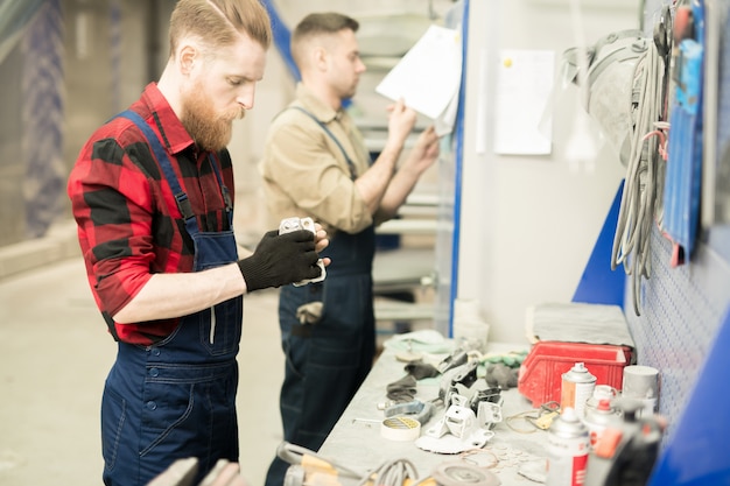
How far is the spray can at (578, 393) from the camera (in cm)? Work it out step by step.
Edge pixels: (580, 361), (580, 417)
True span ≈ 12.3 cm
Apparent span = 417 − 361 = 56 px
Focal length ≈ 830 px
Distance = focal length × true span ÷ apparent span = 830 × 12.3 ÷ 56 = 182.3 cm
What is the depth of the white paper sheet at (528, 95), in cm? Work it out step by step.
Edge pixels: (526, 49), (522, 154)
True span ≈ 34.6 cm
Apparent span = √((526 − 522)² + (154 − 49)²) = 105 px
Distance = focal length × true span ÷ apparent span = 830 × 34.6 ÷ 105 = 273.5 cm
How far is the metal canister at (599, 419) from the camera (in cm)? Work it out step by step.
Edge pixels: (617, 391), (589, 443)
True span ≈ 10.8 cm
Apparent span = √((617 − 589)² + (443 − 391)²) = 59 px
Distance = focal length × true span ÷ apparent span = 830 × 10.8 ÷ 59 = 151.9 cm
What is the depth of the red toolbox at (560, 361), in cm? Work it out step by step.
Edge pixels: (518, 374), (622, 379)
True span ≈ 26.7 cm
Apparent span = √((622 − 518)² + (379 − 374)²) = 104 px
Distance = focal length × true span ÷ apparent span = 830 × 26.7 ÷ 104 = 213.1 cm
